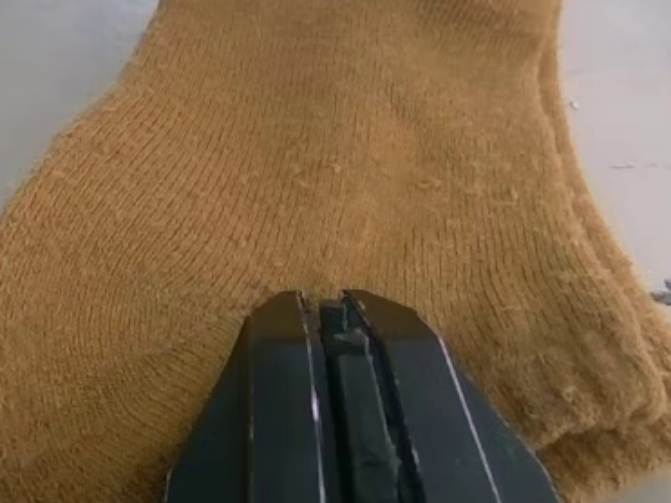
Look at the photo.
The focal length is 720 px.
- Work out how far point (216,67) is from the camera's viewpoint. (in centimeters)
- 11.8 cm, roughly.
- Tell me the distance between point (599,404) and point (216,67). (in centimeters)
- 7.7 cm
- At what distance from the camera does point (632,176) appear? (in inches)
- It's roughly 5.9 in from the lens.
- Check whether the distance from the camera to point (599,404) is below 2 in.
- no
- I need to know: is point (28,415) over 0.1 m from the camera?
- no
